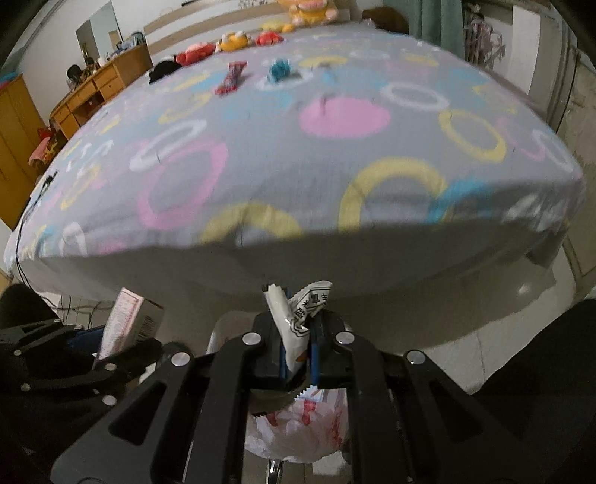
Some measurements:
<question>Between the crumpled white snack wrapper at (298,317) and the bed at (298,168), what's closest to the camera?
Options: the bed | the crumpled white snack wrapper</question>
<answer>the crumpled white snack wrapper</answer>
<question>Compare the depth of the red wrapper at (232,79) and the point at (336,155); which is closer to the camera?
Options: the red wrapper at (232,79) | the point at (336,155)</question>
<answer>the point at (336,155)</answer>
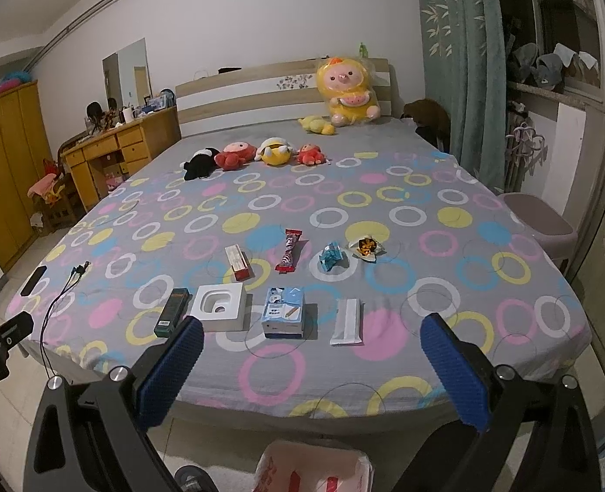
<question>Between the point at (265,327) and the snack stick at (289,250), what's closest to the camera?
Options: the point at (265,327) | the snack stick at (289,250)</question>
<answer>the point at (265,327)</answer>
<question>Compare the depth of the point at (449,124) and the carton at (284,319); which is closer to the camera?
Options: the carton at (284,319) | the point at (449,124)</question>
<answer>the carton at (284,319)</answer>
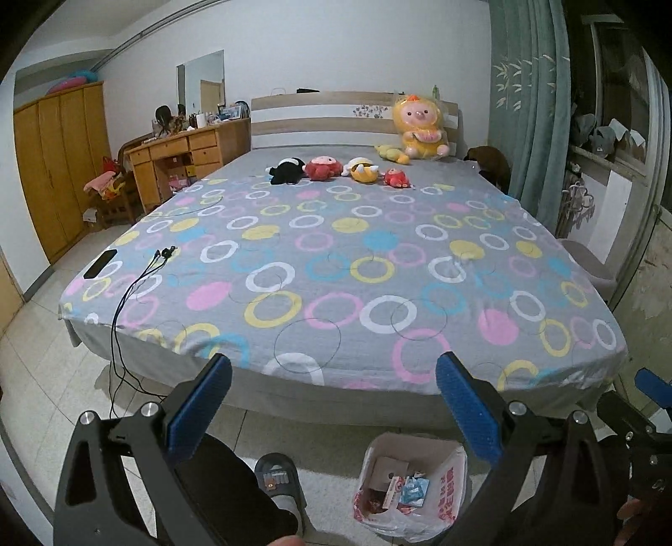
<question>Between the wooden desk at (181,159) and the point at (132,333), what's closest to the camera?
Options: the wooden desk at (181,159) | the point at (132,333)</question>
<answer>the point at (132,333)</answer>
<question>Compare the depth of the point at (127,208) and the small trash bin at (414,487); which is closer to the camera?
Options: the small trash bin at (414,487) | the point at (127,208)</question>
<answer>the small trash bin at (414,487)</answer>
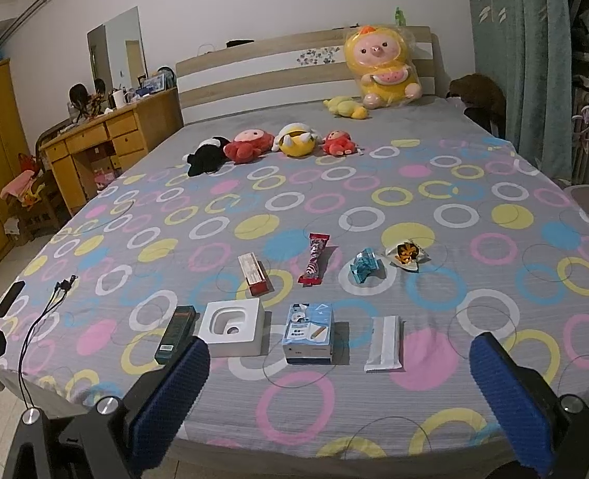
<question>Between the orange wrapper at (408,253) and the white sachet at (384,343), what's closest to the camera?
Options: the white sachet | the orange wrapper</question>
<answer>the white sachet</answer>
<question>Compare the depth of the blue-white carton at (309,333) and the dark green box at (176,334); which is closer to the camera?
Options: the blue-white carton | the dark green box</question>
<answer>the blue-white carton</answer>
